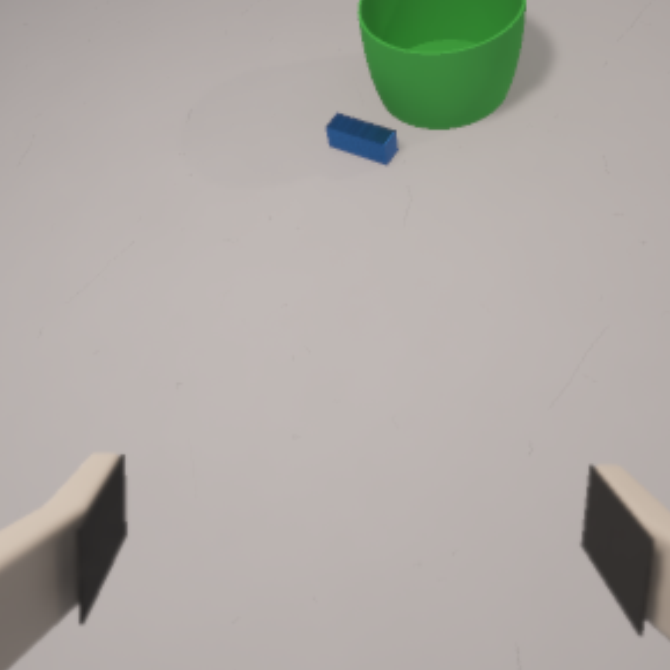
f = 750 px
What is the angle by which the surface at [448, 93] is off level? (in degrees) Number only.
85
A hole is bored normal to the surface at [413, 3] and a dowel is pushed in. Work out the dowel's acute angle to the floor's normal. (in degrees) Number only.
85
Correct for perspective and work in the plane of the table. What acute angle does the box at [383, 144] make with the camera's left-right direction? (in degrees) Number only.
32
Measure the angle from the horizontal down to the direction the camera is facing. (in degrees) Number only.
57
